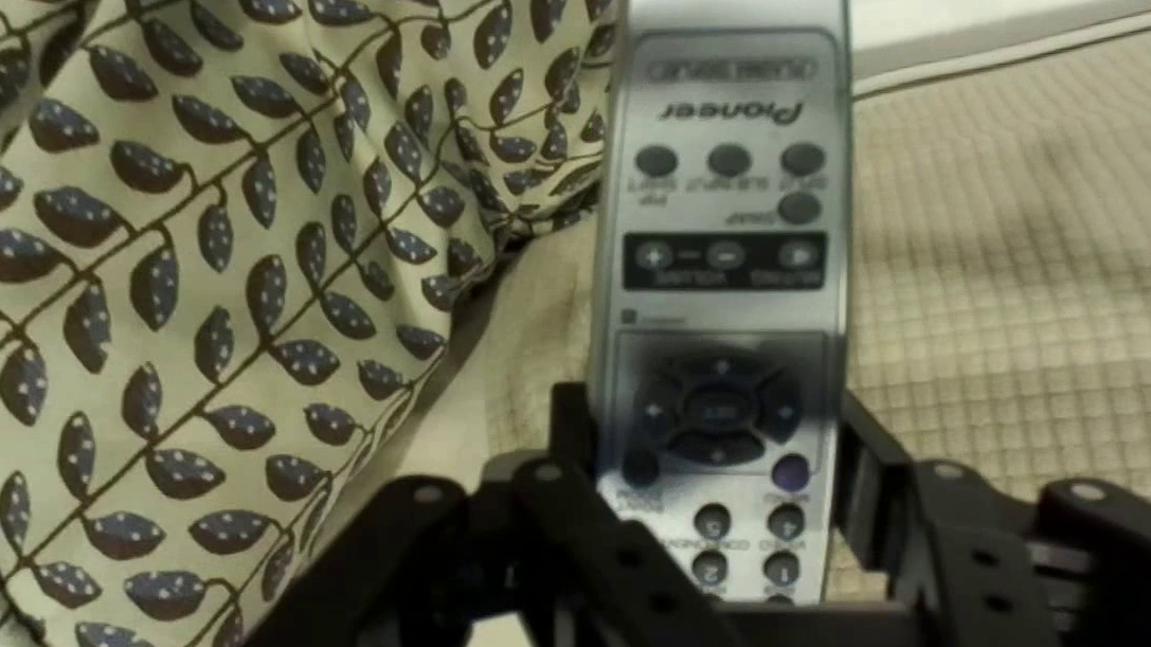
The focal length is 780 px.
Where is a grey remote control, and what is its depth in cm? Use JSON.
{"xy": [727, 307], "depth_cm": 14.0}
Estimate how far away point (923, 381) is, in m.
0.217
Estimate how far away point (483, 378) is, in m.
0.267
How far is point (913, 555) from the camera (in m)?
0.108
